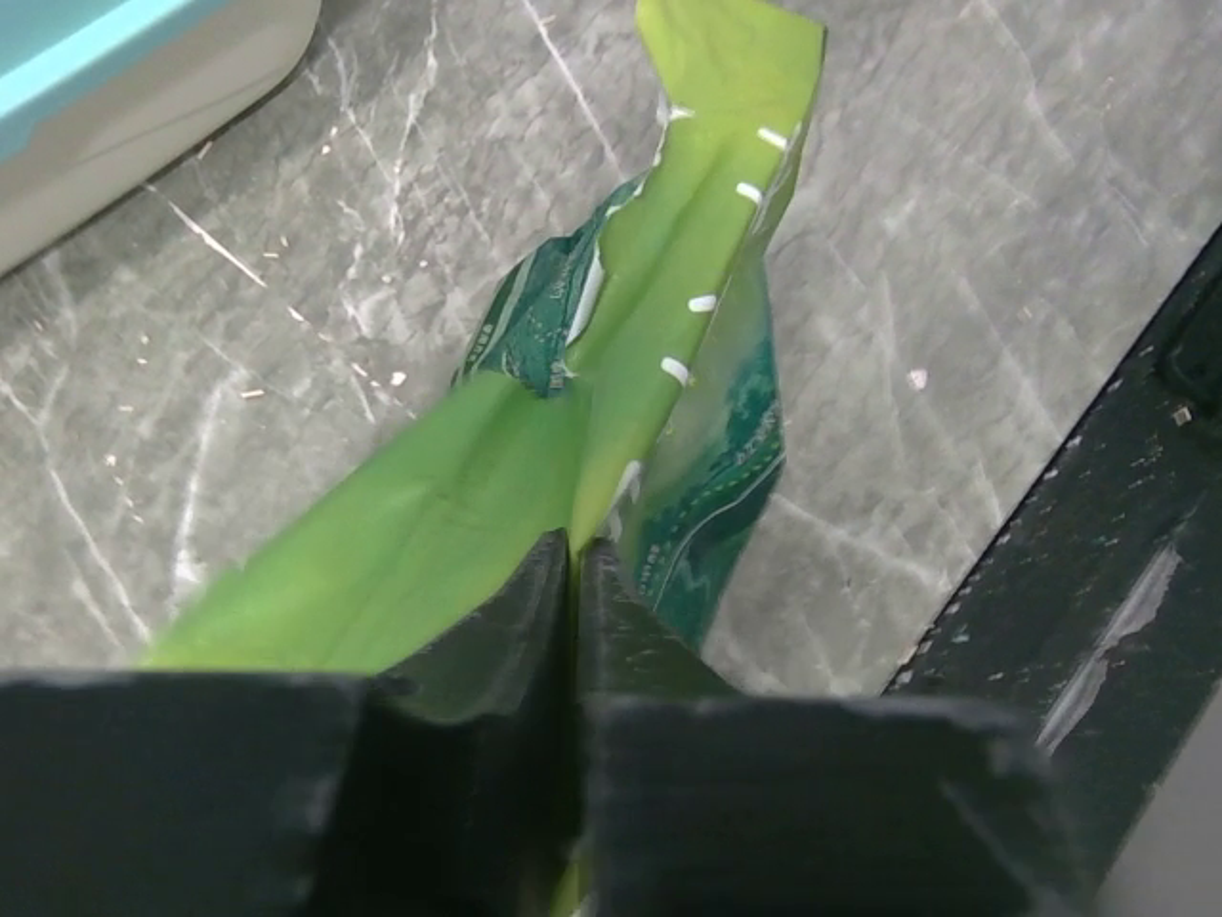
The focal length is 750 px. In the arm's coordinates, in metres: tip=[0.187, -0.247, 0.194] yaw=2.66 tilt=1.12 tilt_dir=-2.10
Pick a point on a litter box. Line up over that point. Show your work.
Litter box: pixel (111, 85)
Where the gripper would land: (578, 552)
Error right in the picture ≈ -0.175 m
Error up in the picture ≈ 0.184 m
Picture right, in the arm's axes = (cos(yaw), sin(yaw)) = (cos(2.66), sin(2.66)) = (-0.886, 0.463)
Picture up, in the arm's axes = (-sin(yaw), cos(yaw)) = (-0.463, -0.886)
Move = error right × picture right + error up × picture up = -0.175 × (-0.886, 0.463) + 0.184 × (-0.463, -0.886) = (0.070, -0.244) m
Goal = tip + move = (0.187, -0.247) + (0.070, -0.244) = (0.257, -0.491) m
Length of the move = √(0.070² + (-0.244)²) = 0.254 m
Lined up already (within 0.02 m)? 0.254 ≥ 0.02, so no
